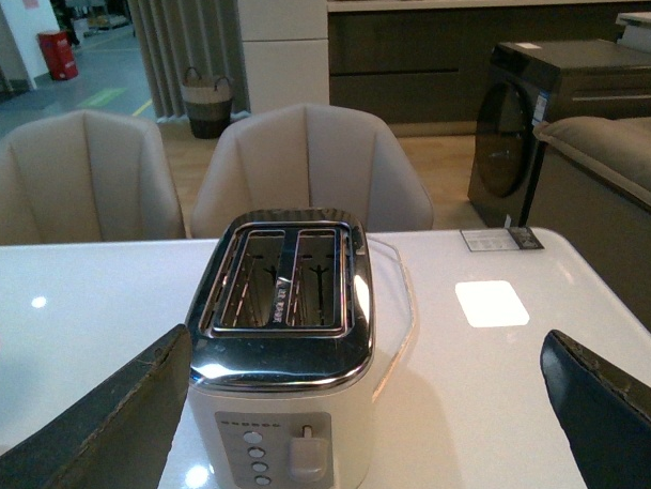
**Question:** Which sits closer to the camera, pixel <323, 215> or pixel <361, 349>, in this frame?
**Answer:** pixel <361, 349>

**Question:** Which sits closer to the camera, pixel <323, 468> or pixel <527, 162>, in this frame?
**Answer:** pixel <323, 468>

**Question:** Which sits closer to the camera, pixel <642, 229> or pixel <361, 377>, in this frame?
**Answer:** pixel <361, 377>

**Question:** Estimate how far from the lens pixel <304, 184> is. [cm] Roughly is fine.
**Answer:** around 95 centimetres

**Question:** Estimate the real-world distance between pixel <642, 229> and pixel <323, 468>. [cm] Roughly is fine.
**Answer:** around 127 centimetres

